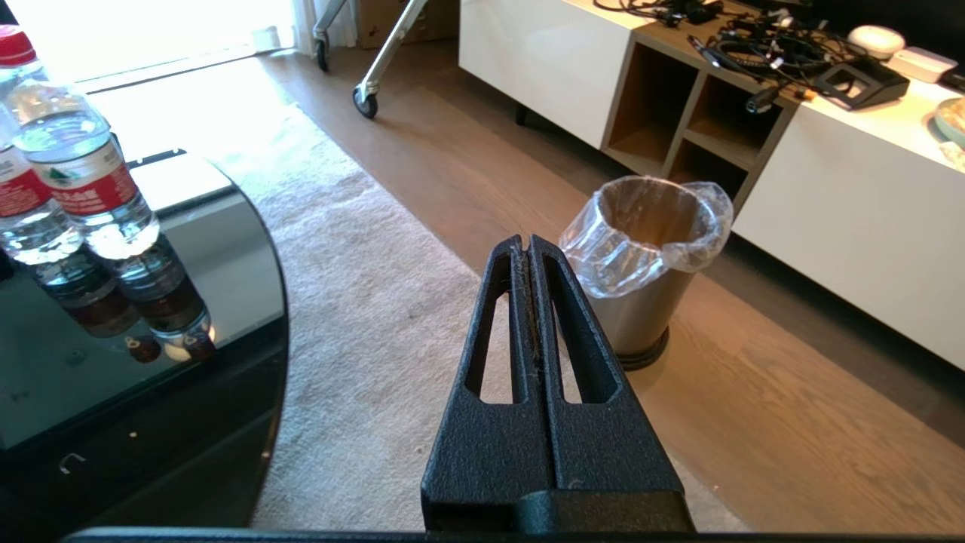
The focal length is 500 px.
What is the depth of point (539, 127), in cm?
158.4
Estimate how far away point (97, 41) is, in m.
1.647
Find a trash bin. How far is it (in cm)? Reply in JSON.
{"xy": [648, 232], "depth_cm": 92.9}
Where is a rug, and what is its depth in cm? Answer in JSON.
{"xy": [383, 287], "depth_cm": 106.9}
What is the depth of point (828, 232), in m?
0.931
